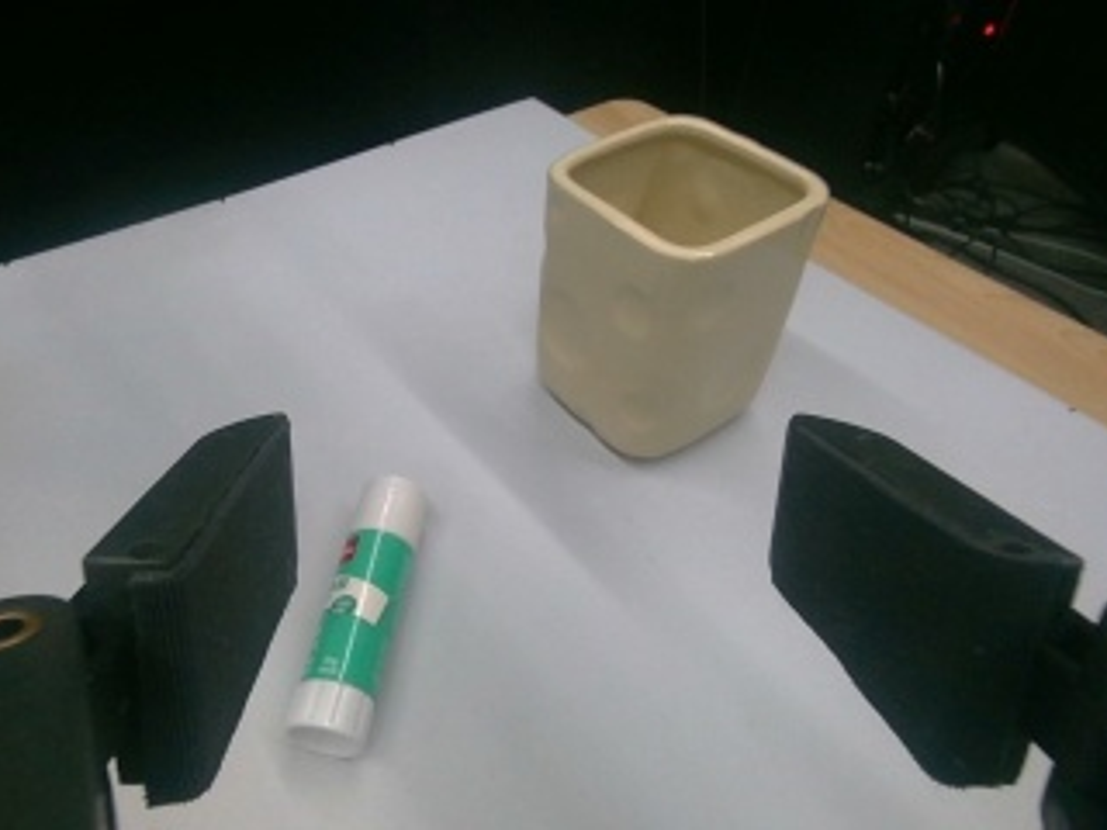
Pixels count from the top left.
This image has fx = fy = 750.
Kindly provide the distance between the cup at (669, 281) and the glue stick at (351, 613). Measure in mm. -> Roughly 151 millimetres.
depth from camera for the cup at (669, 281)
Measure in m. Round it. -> Approximately 0.25 metres.
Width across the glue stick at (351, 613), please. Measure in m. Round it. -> Roughly 0.02 metres.
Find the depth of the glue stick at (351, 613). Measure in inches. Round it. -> I'd estimate 10 inches.
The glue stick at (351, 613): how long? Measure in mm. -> It's about 98 millimetres long.
